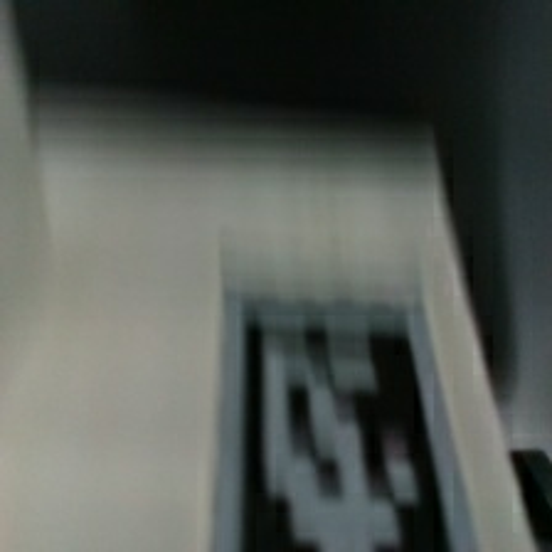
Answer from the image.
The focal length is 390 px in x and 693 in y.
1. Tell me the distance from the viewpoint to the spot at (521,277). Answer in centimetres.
Around 7.2 cm.
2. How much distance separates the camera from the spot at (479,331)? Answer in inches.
Around 3.0 in.
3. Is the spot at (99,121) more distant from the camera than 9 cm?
No.
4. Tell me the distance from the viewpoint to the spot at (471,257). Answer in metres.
Around 0.069 m.
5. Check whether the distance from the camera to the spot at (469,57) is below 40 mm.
No.
